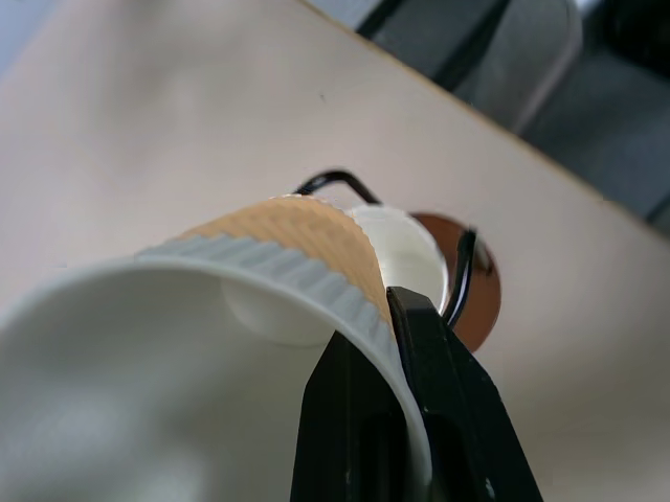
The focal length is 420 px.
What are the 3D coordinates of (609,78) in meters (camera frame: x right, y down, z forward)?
(0.565, -0.359, 0.838)

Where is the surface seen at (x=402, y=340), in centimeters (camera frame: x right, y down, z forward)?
(1.1, 1.5, 6.8)

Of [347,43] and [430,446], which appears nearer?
[430,446]

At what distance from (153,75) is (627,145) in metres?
0.887

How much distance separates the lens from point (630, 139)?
0.826 metres

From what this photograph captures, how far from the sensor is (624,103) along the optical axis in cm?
83.2

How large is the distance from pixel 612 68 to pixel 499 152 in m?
0.808

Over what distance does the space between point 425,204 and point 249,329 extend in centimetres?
16.9

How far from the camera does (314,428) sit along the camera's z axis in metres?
0.060

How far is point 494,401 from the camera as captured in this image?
0.062m

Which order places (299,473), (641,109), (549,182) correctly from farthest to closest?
1. (641,109)
2. (549,182)
3. (299,473)

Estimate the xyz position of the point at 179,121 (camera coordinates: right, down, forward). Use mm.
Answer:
(-133, -112, 351)

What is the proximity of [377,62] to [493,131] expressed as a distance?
9.8 centimetres

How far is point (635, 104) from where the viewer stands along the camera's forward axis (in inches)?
32.58

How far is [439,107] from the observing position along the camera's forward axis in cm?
27.5

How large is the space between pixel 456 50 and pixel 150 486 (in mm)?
935

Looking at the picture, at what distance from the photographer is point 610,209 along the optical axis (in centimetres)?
23.4

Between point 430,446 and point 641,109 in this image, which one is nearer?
point 430,446

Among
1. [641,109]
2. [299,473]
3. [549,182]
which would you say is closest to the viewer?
[299,473]

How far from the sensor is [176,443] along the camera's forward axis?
9.3 cm

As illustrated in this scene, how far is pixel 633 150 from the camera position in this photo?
82.4cm

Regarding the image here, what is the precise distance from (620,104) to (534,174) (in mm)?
790
